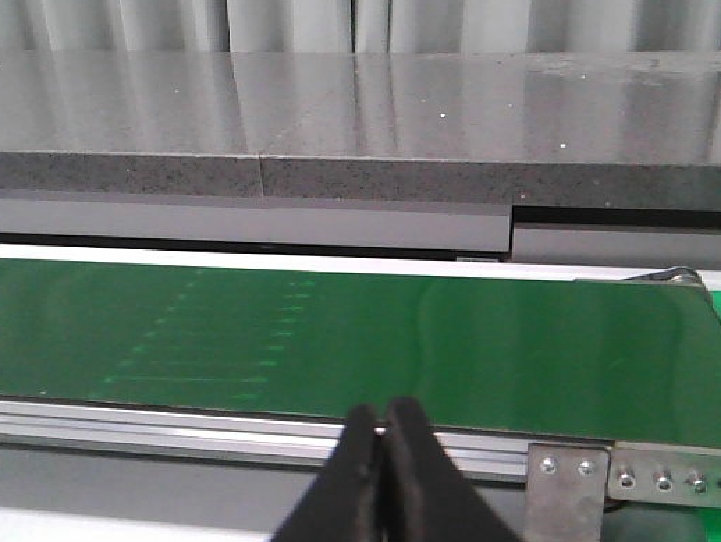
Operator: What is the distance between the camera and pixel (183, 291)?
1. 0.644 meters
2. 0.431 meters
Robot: 2.
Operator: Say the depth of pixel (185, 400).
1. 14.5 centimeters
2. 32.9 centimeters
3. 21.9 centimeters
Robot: 2.
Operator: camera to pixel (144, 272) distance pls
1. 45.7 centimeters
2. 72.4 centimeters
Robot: 1.
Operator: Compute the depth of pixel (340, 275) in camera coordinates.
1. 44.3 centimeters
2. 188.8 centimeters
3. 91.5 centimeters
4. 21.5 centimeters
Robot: 1.
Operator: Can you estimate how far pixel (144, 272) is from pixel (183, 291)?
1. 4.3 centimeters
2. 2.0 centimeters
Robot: 1.
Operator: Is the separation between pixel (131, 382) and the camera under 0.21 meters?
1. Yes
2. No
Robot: 2.
